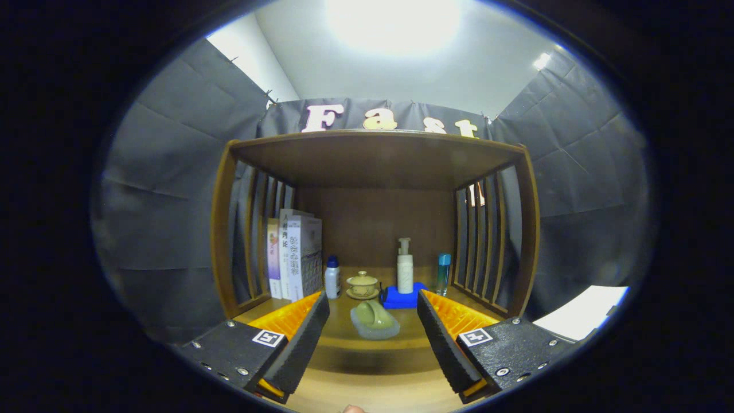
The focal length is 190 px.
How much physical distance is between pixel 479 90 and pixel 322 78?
211.3 cm

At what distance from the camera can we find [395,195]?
594mm

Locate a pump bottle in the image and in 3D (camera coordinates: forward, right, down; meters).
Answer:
(405, 269), at (0.479, 0.088, 0.172)

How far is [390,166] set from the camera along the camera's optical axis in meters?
0.381

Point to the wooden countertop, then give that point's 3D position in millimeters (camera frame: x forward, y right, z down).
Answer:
(344, 327), at (302, -53, 254)

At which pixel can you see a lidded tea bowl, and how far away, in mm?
[362, 284], 438 mm

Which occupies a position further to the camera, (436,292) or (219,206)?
(436,292)

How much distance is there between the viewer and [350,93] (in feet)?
7.012

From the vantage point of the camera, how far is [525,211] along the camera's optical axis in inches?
9.82

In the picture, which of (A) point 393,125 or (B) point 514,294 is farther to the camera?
(A) point 393,125

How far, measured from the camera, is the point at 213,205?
8.91 inches

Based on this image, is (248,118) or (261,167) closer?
(261,167)

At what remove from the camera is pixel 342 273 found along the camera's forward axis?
563 millimetres

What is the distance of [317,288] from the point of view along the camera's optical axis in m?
0.484

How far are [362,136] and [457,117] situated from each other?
4.340ft

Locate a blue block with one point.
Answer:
(401, 299)

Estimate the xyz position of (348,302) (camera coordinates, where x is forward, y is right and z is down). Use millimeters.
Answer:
(433, -61, 260)

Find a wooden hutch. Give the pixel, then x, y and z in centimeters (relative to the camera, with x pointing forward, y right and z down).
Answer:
(375, 158), at (33.9, 0.7, -12.1)

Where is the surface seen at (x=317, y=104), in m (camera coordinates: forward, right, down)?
(1.100, -0.394, -0.916)

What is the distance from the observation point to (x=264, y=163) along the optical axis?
0.344m

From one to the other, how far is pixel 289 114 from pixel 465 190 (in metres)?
1.246

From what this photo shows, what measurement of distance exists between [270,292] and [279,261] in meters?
0.107

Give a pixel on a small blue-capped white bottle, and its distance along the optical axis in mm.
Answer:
(332, 278), 442 mm
